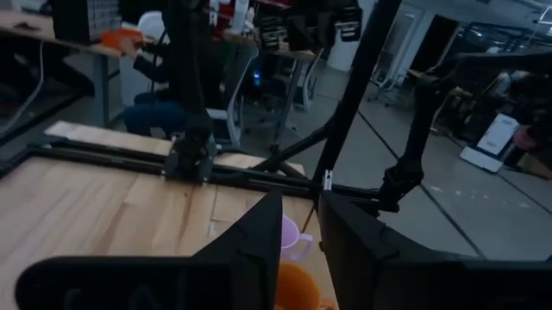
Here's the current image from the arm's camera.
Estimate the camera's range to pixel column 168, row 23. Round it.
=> 55 cm
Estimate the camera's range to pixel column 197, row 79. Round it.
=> 62 cm
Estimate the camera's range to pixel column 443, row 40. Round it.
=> 495 cm
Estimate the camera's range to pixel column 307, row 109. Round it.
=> 279 cm
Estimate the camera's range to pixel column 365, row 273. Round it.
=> 7 cm
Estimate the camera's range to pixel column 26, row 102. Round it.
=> 235 cm
